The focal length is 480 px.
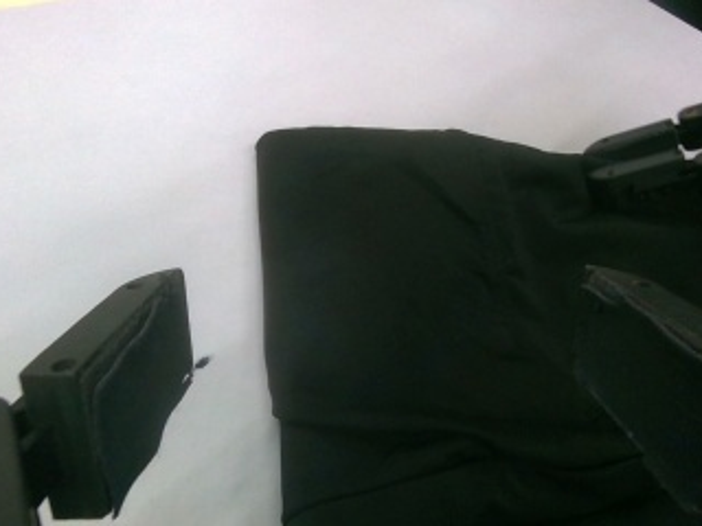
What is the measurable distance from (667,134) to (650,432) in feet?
0.649

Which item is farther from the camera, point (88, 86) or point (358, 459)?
point (88, 86)

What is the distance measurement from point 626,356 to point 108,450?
0.084 m

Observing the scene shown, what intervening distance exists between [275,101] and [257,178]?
0.058m

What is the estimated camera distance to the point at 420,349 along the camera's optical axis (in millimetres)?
192

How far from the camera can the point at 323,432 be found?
164 mm

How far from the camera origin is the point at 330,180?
226mm

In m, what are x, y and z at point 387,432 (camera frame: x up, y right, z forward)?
(-0.060, 0.013, 0.169)

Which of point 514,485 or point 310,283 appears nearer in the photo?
point 514,485

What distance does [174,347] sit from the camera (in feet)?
0.294

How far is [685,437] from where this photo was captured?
7.1 centimetres

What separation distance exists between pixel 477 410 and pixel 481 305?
1.90 inches

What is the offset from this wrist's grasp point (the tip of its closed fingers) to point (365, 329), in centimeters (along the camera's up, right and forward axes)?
(-1.9, 0.0, 7.8)

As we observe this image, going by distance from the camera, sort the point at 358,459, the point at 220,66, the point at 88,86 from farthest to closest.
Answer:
the point at 220,66, the point at 88,86, the point at 358,459

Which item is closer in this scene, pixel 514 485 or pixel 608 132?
pixel 514 485

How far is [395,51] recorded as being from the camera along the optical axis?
1.009 ft

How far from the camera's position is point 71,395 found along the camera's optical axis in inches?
2.40

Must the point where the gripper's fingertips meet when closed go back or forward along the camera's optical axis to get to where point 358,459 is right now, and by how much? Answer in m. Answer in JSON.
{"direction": "forward", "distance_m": 0.049}

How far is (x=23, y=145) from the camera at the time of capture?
202mm

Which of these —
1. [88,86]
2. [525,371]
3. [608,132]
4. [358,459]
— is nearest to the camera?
[358,459]

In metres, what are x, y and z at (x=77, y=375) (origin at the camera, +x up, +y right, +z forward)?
(-0.015, -0.036, 0.061)

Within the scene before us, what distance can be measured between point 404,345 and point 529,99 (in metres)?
0.203

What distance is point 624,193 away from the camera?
0.782 feet

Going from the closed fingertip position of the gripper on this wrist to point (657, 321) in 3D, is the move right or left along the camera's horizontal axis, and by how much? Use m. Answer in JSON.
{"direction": "right", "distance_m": 0.043}

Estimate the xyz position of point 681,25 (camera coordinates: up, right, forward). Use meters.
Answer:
(0.212, 0.293, 0.431)

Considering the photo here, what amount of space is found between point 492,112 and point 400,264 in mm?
137

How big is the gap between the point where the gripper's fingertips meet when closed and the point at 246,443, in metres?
0.077
